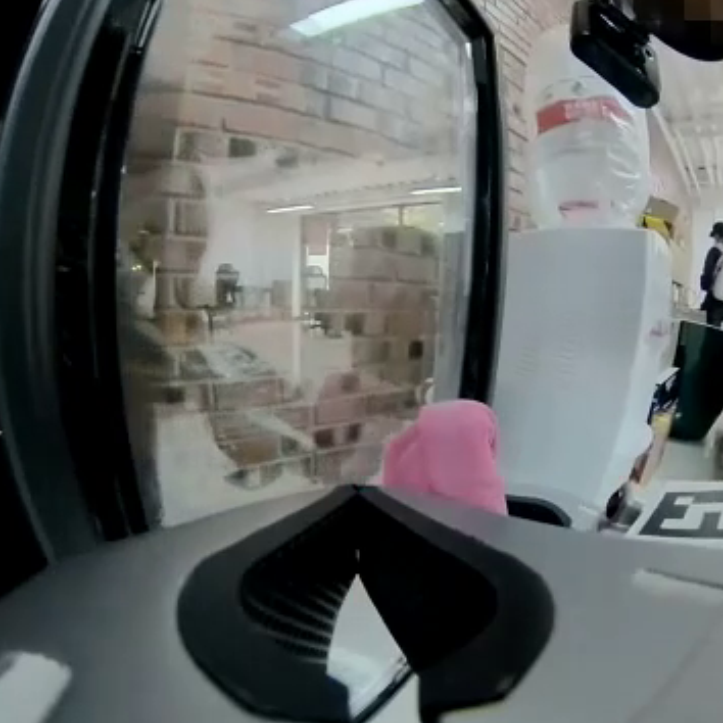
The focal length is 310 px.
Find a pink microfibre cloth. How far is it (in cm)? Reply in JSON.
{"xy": [446, 456], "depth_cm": 18.2}
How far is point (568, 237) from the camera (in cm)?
47.6
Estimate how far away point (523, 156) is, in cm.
79.3
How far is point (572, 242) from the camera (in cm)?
46.9
